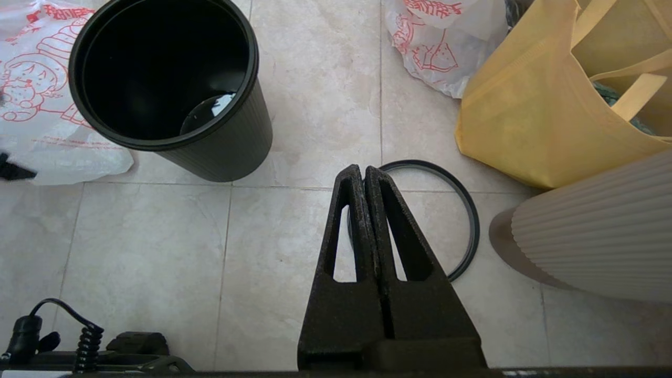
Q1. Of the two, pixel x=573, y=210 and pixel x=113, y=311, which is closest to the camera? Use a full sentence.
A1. In the depth comparison of pixel x=573, y=210 and pixel x=113, y=311, the closer one is pixel x=573, y=210.

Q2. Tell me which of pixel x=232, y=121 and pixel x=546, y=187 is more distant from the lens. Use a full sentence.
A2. For pixel x=232, y=121 versus pixel x=546, y=187, the deeper object is pixel x=546, y=187.

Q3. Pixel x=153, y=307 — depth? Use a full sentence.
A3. Along the camera's viewing axis, pixel x=153, y=307 is 0.634 m out.

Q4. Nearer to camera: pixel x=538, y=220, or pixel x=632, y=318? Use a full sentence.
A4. Looking at pixel x=538, y=220 and pixel x=632, y=318, the camera sits closer to pixel x=538, y=220.

